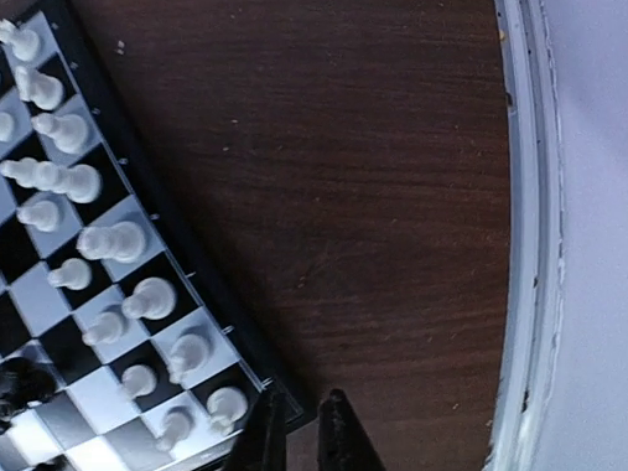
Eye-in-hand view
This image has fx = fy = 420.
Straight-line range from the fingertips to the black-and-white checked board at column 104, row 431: 6 inches.
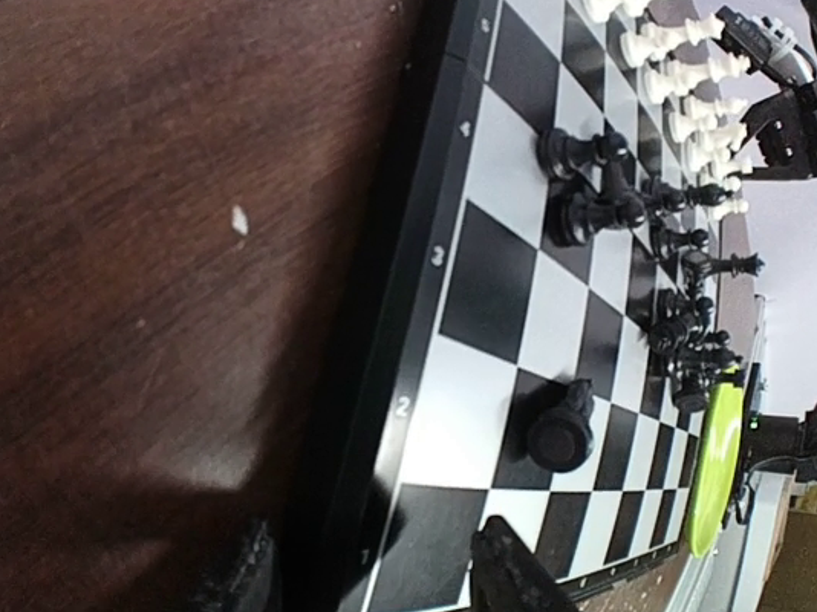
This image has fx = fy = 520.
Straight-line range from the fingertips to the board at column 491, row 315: 2 inches.
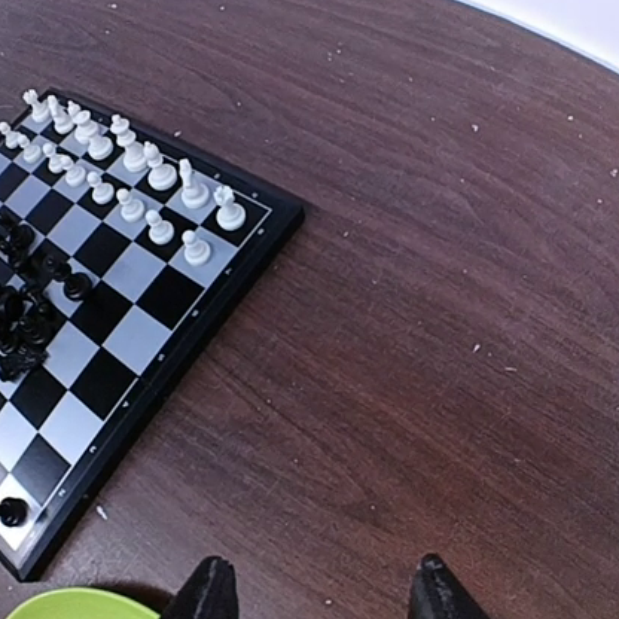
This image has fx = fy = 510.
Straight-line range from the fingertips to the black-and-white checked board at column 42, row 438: 9 inches.
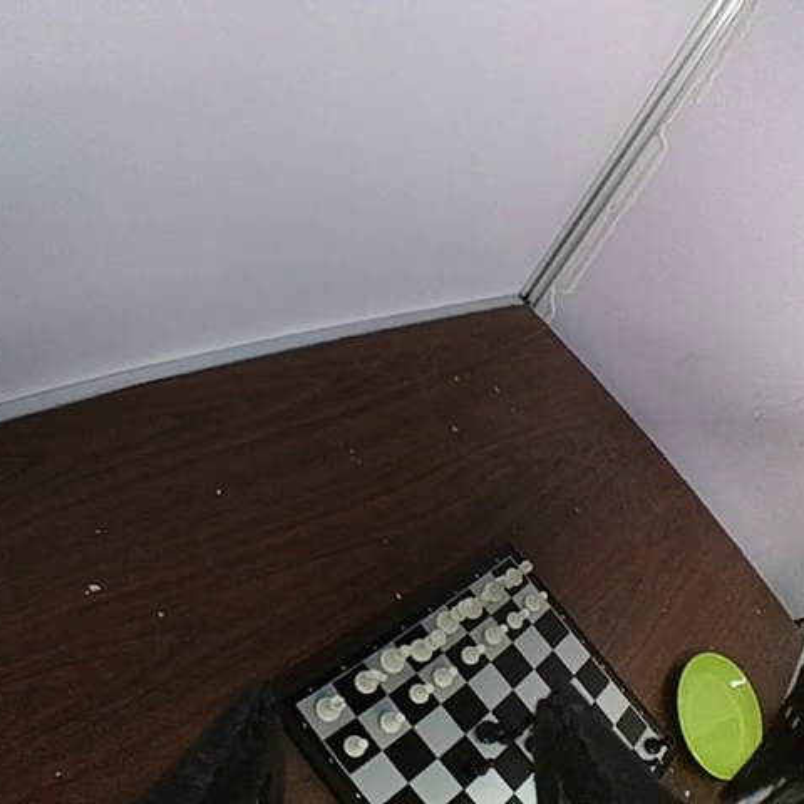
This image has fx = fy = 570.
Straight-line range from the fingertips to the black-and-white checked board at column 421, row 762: 13 inches.
